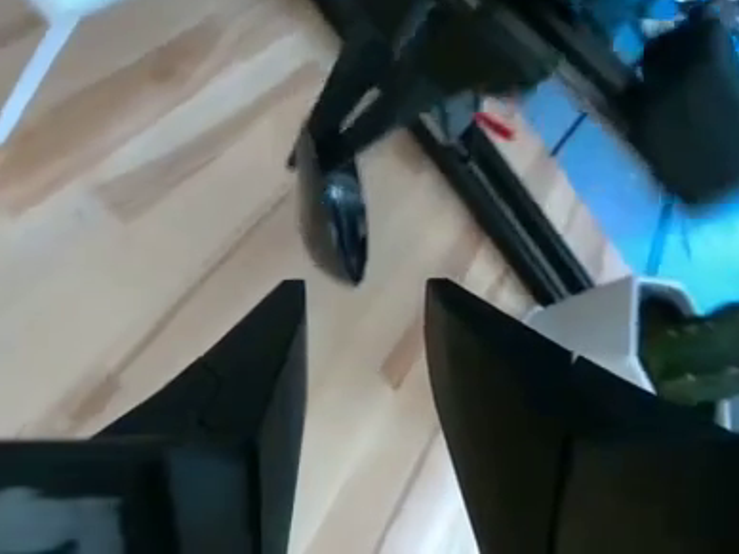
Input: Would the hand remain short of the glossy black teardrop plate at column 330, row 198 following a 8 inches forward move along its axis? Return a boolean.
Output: false
